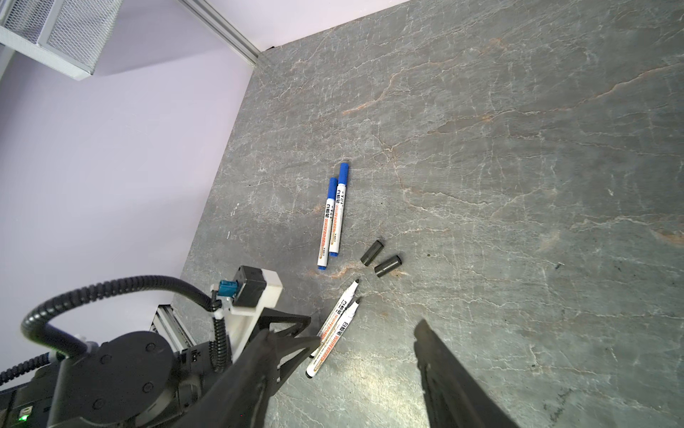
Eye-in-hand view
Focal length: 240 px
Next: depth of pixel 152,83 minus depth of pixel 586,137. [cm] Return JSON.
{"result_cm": 33.2}
